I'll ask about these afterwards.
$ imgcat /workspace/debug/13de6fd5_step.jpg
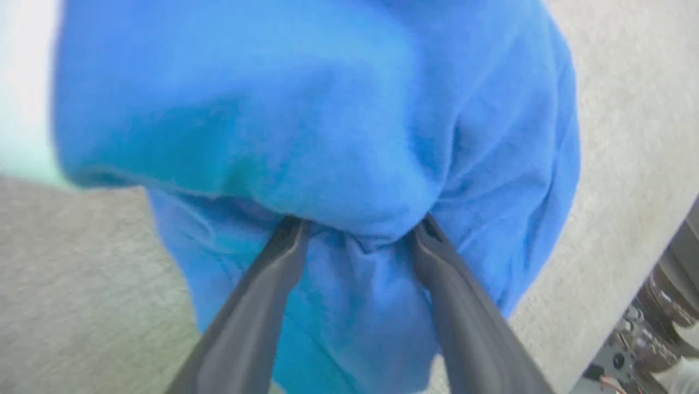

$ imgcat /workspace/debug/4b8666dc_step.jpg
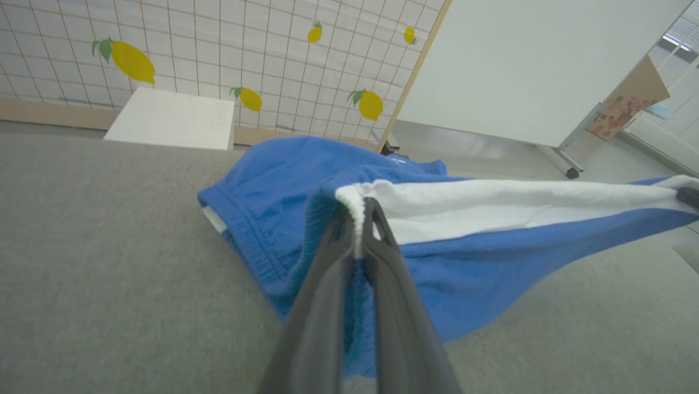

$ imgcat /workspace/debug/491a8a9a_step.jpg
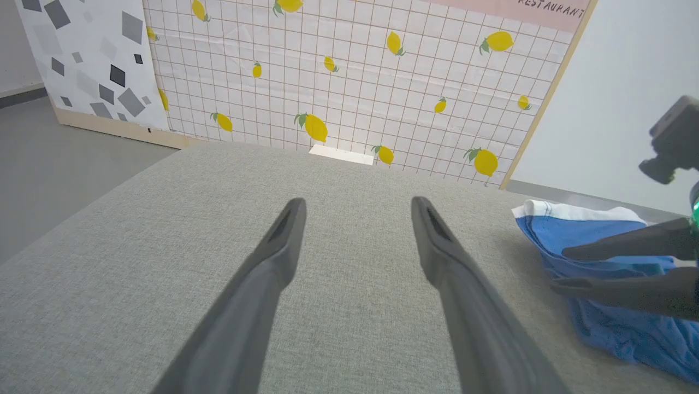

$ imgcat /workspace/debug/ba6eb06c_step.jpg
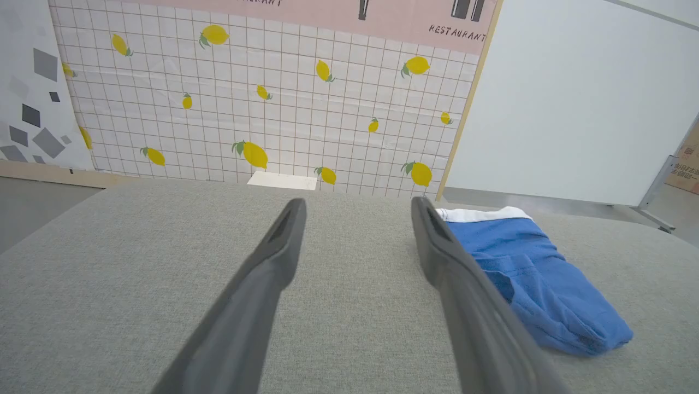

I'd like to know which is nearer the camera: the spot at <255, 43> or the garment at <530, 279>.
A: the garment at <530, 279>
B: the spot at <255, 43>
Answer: A
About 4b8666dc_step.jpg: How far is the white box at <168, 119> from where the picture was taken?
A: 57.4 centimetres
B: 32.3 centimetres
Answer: A
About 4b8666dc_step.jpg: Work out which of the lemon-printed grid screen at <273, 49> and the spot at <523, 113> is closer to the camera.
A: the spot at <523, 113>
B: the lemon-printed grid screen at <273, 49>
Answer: B
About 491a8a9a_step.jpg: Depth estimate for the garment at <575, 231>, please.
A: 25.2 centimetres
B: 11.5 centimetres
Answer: A
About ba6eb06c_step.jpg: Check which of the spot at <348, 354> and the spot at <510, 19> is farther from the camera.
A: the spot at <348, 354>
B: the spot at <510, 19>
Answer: B
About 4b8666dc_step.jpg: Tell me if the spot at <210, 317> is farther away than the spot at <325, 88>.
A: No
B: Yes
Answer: A
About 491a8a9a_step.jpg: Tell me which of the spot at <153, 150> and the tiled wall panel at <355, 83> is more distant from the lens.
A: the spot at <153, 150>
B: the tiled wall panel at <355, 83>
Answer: A
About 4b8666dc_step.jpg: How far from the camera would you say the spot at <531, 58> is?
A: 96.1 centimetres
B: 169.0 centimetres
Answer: A
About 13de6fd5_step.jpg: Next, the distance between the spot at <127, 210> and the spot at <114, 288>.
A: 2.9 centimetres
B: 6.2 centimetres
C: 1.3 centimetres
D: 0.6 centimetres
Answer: A
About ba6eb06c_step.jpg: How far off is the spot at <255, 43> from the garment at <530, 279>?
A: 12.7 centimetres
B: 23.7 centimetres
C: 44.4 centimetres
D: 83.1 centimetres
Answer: D
